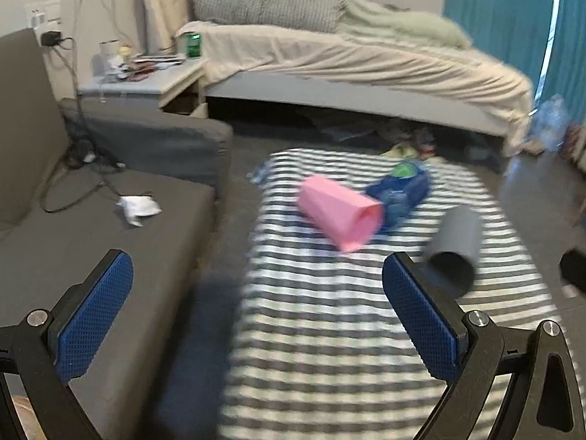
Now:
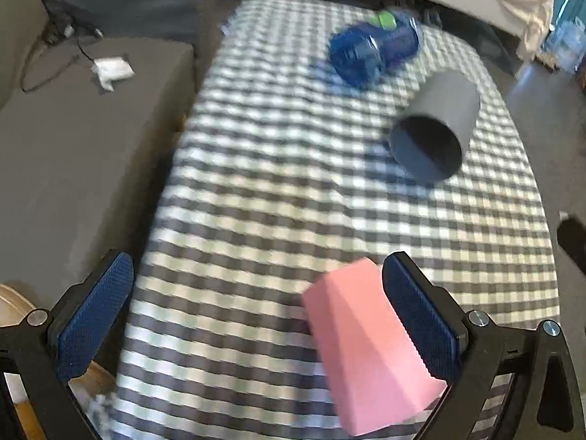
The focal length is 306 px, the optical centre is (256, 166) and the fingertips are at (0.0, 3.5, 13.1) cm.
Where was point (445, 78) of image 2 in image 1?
[454, 213]
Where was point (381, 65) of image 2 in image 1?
[405, 212]
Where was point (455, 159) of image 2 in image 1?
[469, 278]
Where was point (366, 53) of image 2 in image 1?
[389, 201]
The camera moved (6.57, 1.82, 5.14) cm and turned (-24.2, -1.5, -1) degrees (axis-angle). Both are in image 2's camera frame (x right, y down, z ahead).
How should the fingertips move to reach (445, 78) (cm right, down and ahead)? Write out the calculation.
Match in image 1: (454, 213)
Lens distortion: too large to triangulate
Depth: about 23.8 cm
Right of the camera: about 17.7 cm
Down from the camera: about -8.2 cm
Offset = (right, down, depth) - fingertips = (17.7, -8.2, 23.8) - (0.0, 3.5, 13.1) = (17.7, -11.7, 10.7) cm
Would closing now pinch that exact spot? no
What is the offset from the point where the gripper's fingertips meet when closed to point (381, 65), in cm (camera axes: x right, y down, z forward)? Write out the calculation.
Match in image 1: (405, 212)
Lens distortion: too large to triangulate
Depth: about 27.8 cm
Right of the camera: about 12.6 cm
Down from the camera: about -10.1 cm
Offset = (right, down, depth) - fingertips = (12.6, -10.1, 27.8) - (0.0, 3.5, 13.1) = (12.6, -13.6, 14.7) cm
Would closing now pinch that exact spot? no
